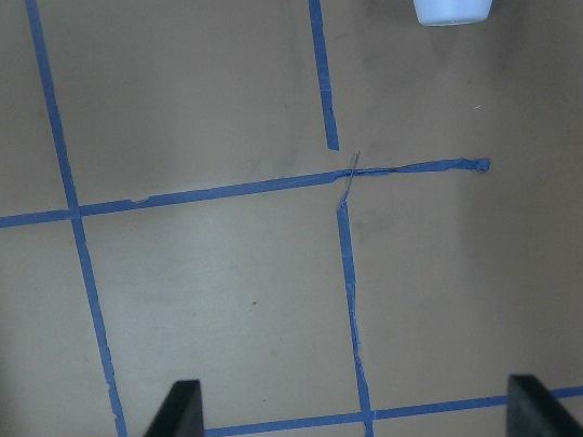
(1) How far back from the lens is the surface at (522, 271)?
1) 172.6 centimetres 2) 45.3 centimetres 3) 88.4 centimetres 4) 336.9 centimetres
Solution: 2
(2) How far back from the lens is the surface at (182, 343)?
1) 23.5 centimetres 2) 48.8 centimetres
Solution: 2
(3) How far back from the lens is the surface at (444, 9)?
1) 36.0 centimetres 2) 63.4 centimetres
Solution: 1
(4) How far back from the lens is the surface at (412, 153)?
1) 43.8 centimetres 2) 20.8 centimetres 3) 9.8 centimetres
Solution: 1
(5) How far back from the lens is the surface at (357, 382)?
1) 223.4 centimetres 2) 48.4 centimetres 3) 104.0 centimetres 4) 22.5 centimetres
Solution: 2
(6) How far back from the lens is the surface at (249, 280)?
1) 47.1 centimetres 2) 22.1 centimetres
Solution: 1
